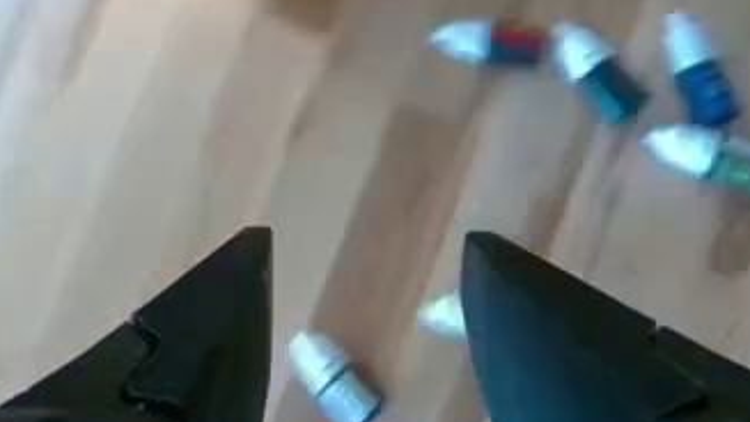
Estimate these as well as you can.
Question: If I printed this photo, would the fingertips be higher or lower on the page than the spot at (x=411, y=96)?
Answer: lower

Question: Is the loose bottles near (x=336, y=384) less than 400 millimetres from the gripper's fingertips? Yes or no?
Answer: yes

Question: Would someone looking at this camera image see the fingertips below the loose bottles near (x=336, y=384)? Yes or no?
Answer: no

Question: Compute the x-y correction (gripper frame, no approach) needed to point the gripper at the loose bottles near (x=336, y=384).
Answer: left 1 millimetre, down 155 millimetres

